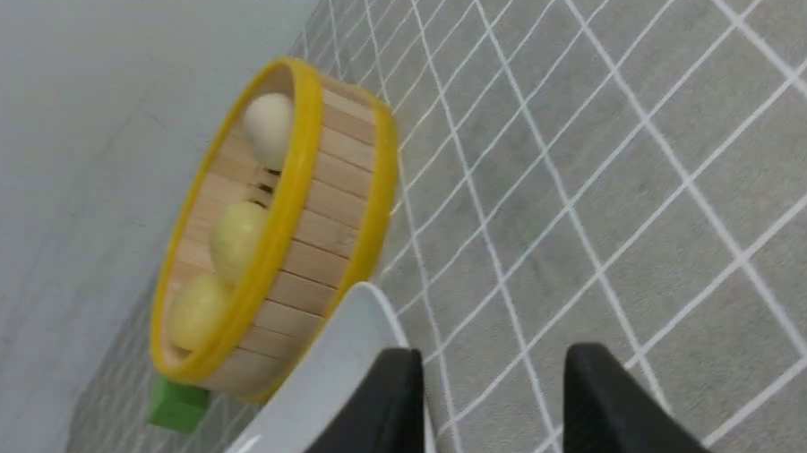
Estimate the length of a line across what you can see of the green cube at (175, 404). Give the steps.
Real size: about 4.2 cm
Opposite edges: (150, 398), (204, 413)
Size in pixels = sqrt((204 - 150)^2 + (413 - 398)^2) = 56 px
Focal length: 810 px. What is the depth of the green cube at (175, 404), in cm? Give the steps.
Distance = focal length * real size / size in pixels = 810 * 4.2 / 56 = 60.8 cm
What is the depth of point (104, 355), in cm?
102.2
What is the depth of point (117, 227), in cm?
92.1
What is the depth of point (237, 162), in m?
0.63
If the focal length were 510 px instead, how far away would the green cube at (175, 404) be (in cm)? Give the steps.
Distance = focal length * real size / size in pixels = 510 * 4.2 / 56 = 38.2 cm
